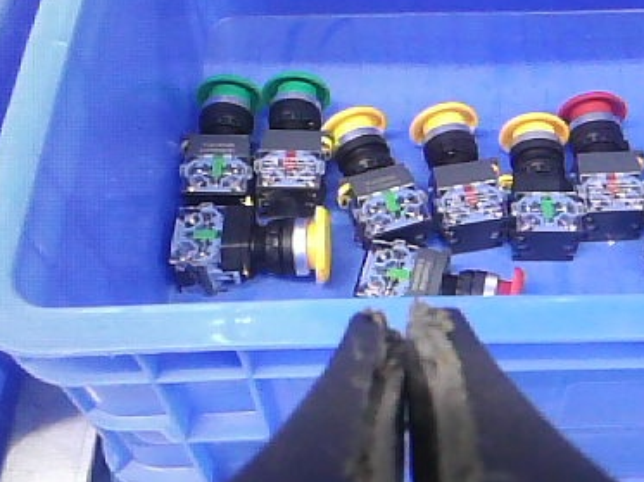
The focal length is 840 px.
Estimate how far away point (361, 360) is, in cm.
10.7
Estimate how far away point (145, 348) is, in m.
0.233
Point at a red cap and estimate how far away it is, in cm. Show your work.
Position in the image: (594, 101)
Opposite edges: (561, 107), (625, 105)
Apparent size = sqrt((625 - 561)**2 + (107 - 105)**2) = 64 px
Physical size ~ 3.5 cm
Depth = focal length * physical size / apparent size = 840 * 3.5 / 64 = 45.9 cm
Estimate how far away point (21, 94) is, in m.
0.290
